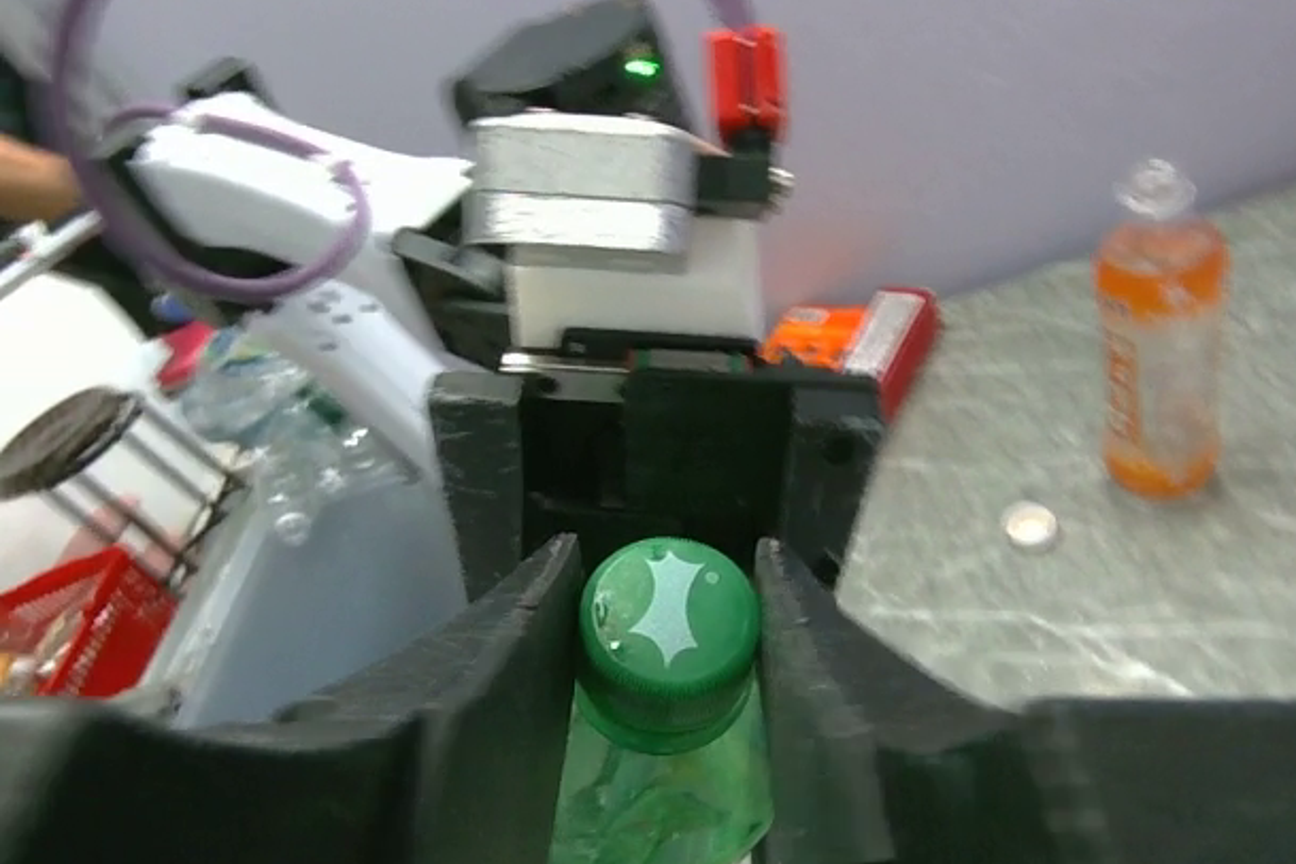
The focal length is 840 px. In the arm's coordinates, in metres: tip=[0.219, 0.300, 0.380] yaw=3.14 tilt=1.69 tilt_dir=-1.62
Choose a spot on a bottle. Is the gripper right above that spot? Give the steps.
Bottle: at (1160, 267)
Going straight down, the gripper lands: below the picture
Error right in the picture ≈ 0.184 m
Error up in the picture ≈ 0.281 m
Picture right, in the arm's axes = (cos(yaw), sin(yaw)) = (cos(3.14), sin(3.14)) = (-1.000, 0.002)
Picture up, in the arm's axes = (-sin(yaw), cos(yaw)) = (-0.002, -1.000)
Move = error right × picture right + error up × picture up = 0.184 × (-1.000, 0.002) + 0.281 × (-0.002, -1.000) = (-0.185, -0.281) m
New position = tip + move = (0.219, 0.300) + (-0.185, -0.281) = (0.034, 0.019) m
Distance to move = √((-0.185)² + (-0.281)²) = 0.336 m
Lined up (within 0.02 m)? 0.336 ≥ 0.02, so no
